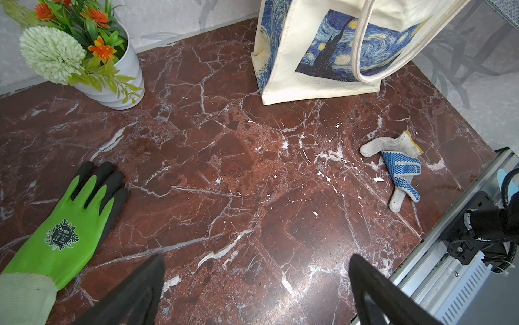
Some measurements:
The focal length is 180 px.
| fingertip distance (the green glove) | 0.378 m. |
